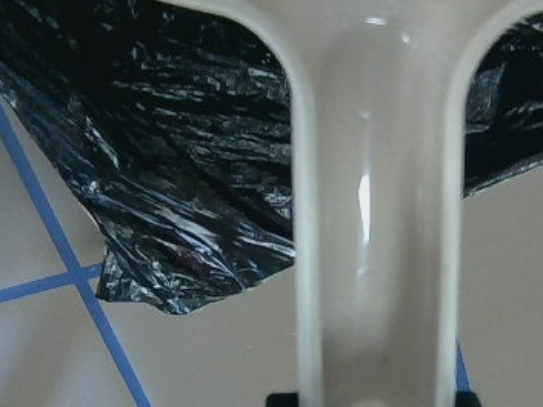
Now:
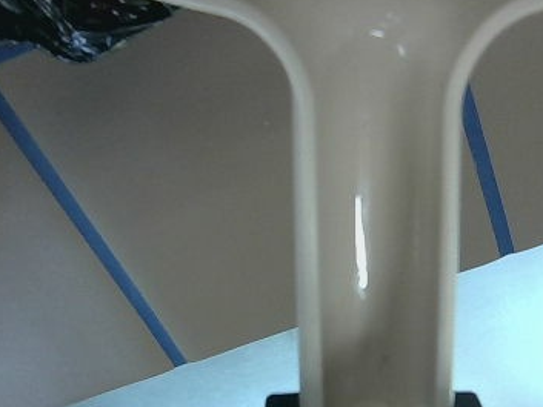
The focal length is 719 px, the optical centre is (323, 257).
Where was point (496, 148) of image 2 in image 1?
[470, 363]
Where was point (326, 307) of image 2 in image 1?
moved
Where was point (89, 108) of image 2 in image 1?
[159, 311]
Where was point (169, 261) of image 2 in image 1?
out of view
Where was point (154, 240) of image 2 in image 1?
out of view
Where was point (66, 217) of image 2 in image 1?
[126, 388]
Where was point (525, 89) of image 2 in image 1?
[495, 323]
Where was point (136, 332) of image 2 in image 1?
out of view
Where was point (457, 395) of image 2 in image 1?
on the gripper
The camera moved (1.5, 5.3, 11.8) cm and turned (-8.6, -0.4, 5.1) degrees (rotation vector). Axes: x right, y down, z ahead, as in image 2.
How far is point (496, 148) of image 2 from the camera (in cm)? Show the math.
In image 1: (470, 363)
Lens distortion: small
Corrected for the turn = (470, 363) rotated by (8.6, 0.4, -5.1) degrees = (478, 241)
Shift in y = 241 − 148 = 93 px
Pixels from centre = 241 − 257 = -16 px
Depth = (focal length × move down − pixels from centre × move ahead) / shift = (719 × 5.3 − (-16) × 11.8) / 93 = (3810.7 − (-188.8)) / 93 = 3999.5 / 93 = 43.0 cm
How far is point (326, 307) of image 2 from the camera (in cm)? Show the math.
In image 1: it moved, so can't triangulate
Depth ≈ 14.4 cm
